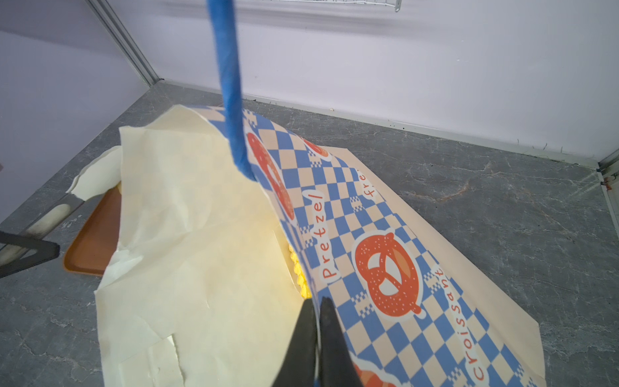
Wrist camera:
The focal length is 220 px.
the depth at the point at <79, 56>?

0.580 metres

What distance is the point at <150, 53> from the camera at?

0.659 metres

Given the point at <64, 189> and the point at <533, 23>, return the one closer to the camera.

The point at <533, 23>

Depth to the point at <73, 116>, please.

0.606 metres

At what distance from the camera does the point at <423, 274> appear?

0.186 metres

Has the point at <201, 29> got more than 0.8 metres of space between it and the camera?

No

